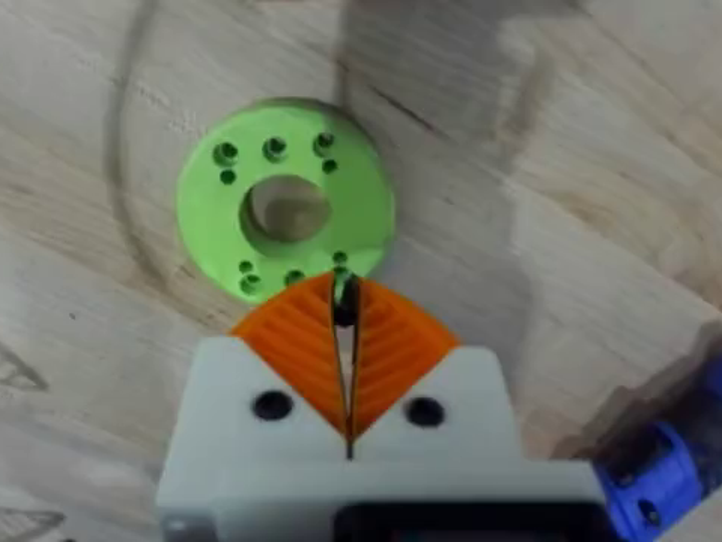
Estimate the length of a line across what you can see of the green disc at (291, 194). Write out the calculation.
Physical size ≈ 8.4 cm
Edges: (179, 223), (382, 171)
Size in pixels = √((382 − 179)² + (223 − 171)²) = 210 px
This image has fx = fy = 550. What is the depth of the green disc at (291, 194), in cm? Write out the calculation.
Depth = focal length × physical size ÷ size in pixels = 550 × 8.4 ÷ 210 = 22.0 cm
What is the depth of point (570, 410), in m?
0.29
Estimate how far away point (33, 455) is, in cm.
30.7
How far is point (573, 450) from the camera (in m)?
0.31
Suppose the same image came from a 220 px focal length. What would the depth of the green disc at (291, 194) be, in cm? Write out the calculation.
Depth = focal length × physical size ÷ size in pixels = 220 × 8.4 ÷ 210 = 8.8 cm
